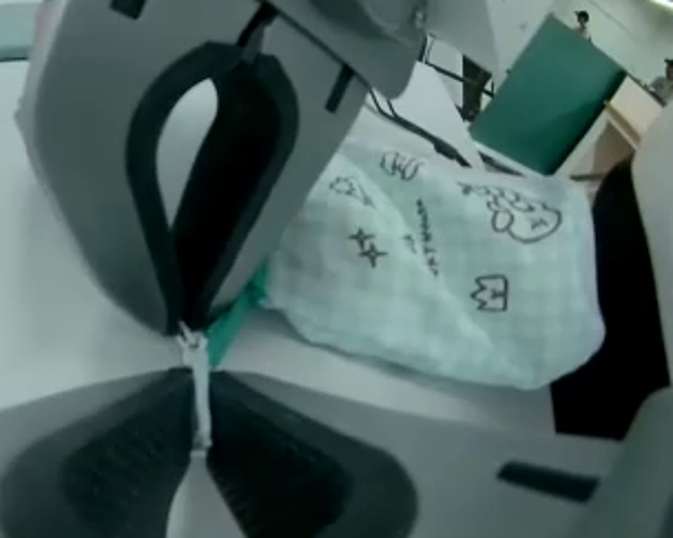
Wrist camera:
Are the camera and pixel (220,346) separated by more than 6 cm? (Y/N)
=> Y
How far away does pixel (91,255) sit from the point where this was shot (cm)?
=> roughly 7.6 cm
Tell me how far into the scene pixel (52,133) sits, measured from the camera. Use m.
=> roughly 0.050 m
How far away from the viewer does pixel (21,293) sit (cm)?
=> roughly 8.9 cm
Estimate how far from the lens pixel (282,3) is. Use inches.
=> roughly 2.9 in
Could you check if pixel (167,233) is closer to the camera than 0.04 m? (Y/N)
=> N
